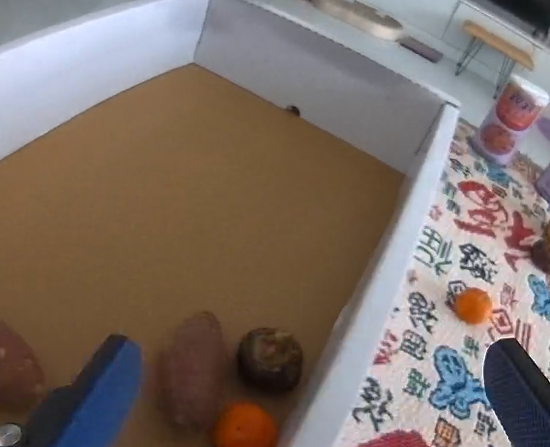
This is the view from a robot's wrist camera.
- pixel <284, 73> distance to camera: 47.5 centimetres
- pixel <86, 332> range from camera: 25.2 centimetres
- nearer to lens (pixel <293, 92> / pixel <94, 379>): pixel <94, 379>
